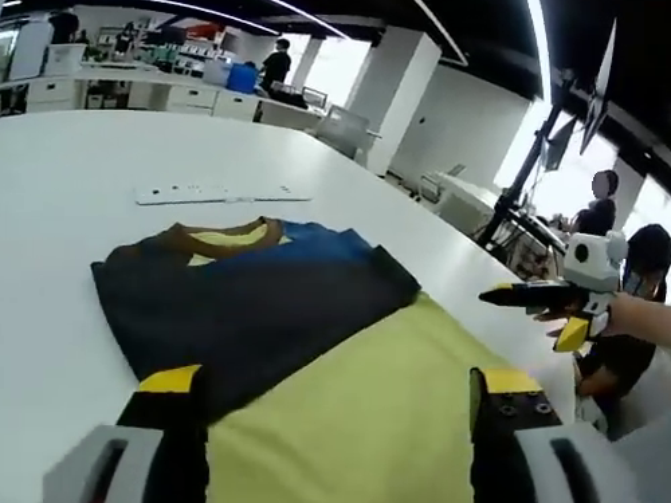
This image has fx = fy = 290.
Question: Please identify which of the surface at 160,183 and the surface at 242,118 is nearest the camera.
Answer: the surface at 160,183

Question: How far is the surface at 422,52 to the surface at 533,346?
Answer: 4622 mm

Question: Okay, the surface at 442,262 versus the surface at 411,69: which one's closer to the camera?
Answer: the surface at 442,262

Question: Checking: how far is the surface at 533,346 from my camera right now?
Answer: 364 mm

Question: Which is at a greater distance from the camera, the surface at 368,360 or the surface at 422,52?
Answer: the surface at 422,52

